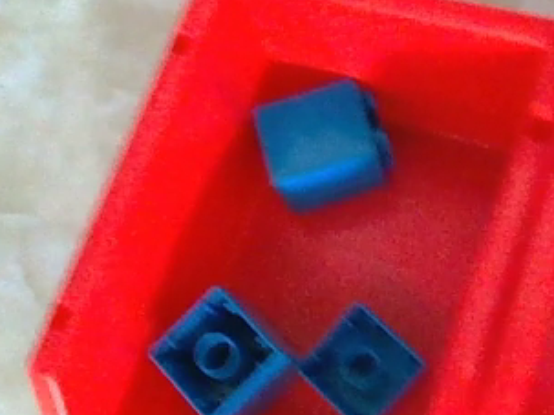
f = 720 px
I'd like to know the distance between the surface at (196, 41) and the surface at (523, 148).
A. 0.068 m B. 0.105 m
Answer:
B
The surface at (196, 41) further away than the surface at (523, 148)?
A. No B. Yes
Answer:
B
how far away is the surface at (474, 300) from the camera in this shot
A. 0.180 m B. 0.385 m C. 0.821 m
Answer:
A
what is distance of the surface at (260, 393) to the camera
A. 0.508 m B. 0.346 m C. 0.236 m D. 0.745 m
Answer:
C
